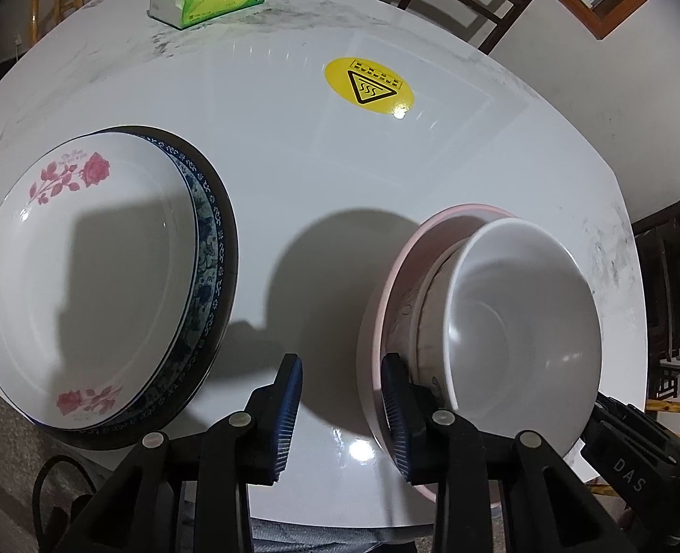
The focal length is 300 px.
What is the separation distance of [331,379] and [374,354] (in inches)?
3.08

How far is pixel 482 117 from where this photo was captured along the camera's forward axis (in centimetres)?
30.7

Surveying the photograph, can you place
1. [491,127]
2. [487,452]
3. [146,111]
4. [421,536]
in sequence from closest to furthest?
[487,452], [421,536], [146,111], [491,127]

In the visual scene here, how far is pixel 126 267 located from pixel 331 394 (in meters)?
0.146

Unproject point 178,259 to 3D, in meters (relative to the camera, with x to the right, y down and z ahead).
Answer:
(-0.079, -0.009, 0.130)

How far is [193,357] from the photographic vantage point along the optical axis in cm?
12.9

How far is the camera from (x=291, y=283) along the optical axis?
180 mm

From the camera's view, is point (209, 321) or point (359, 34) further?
point (359, 34)

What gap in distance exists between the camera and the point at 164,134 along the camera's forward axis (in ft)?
0.495

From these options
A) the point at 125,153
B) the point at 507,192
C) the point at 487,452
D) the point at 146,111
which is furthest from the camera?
the point at 507,192

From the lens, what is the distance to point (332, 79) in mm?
246

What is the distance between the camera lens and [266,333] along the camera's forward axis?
0.549ft

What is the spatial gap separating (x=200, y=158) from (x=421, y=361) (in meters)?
0.161

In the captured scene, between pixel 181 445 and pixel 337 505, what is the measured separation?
134 mm

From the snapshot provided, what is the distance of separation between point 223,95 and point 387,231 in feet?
0.597

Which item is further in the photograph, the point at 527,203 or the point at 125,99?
the point at 527,203

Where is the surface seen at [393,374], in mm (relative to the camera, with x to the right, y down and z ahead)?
(19, 34, 98)

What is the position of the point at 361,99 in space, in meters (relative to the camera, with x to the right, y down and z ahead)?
(0.020, -0.169, 0.248)

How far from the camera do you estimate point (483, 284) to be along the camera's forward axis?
16.2cm

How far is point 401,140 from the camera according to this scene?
0.244 meters

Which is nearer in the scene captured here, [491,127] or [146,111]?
[146,111]

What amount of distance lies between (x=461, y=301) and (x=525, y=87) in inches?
21.78

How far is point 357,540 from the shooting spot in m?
0.157
